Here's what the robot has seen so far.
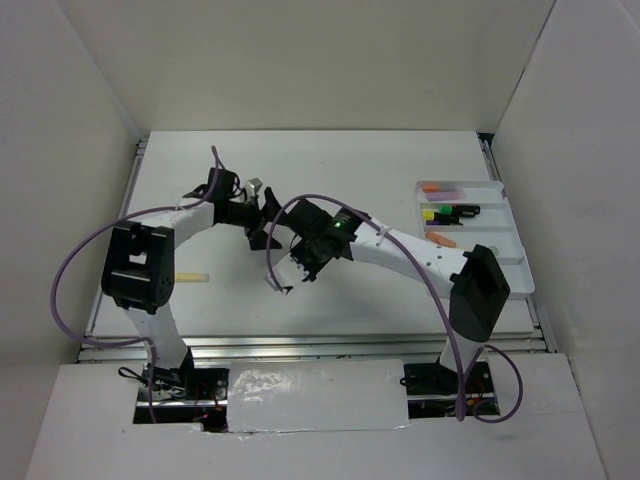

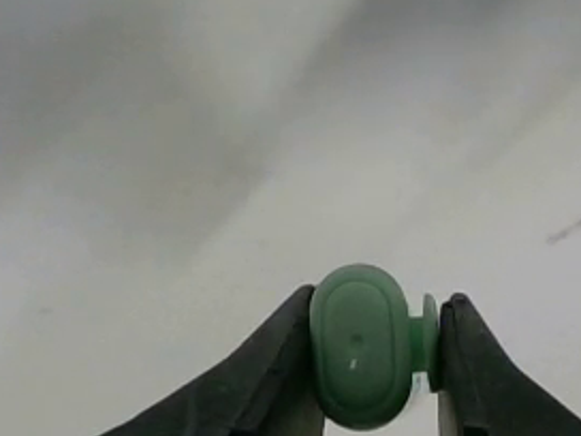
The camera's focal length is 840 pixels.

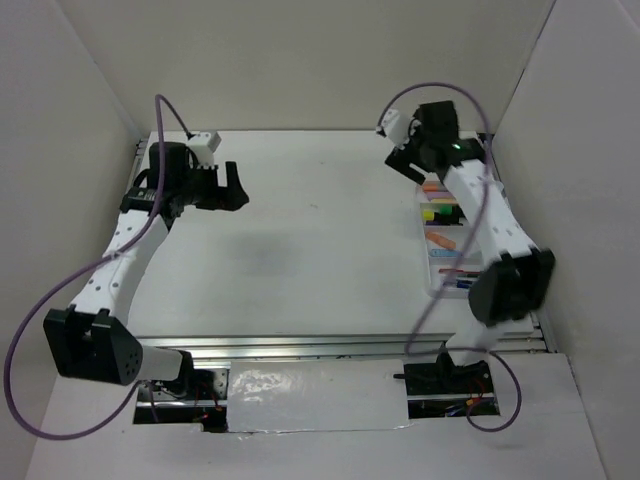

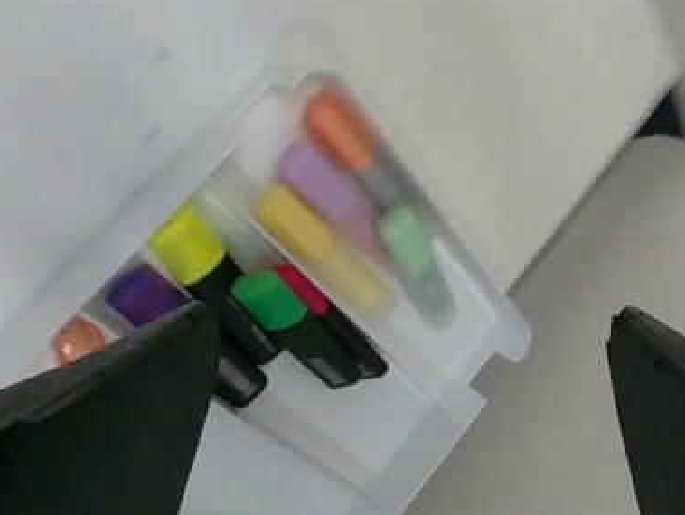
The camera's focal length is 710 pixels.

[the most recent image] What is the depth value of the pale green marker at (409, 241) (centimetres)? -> The camera is 42.4 cm from the pale green marker at (409, 241).
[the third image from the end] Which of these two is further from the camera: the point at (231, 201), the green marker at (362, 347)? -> Probably the point at (231, 201).
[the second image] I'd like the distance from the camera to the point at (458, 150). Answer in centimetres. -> It's about 32.0 cm away.
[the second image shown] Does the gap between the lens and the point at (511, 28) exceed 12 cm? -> Yes.
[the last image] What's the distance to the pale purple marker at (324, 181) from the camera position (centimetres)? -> Roughly 39.8 cm.
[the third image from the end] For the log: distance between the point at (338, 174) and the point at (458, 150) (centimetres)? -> Approximately 4.9 cm.
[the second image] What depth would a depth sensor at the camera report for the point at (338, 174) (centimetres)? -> About 31.0 cm from the camera.
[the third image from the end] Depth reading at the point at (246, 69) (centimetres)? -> It's 26.5 cm away.
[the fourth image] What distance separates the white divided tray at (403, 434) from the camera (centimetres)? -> It's 50.5 cm away.
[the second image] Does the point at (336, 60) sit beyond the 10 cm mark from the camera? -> Yes.
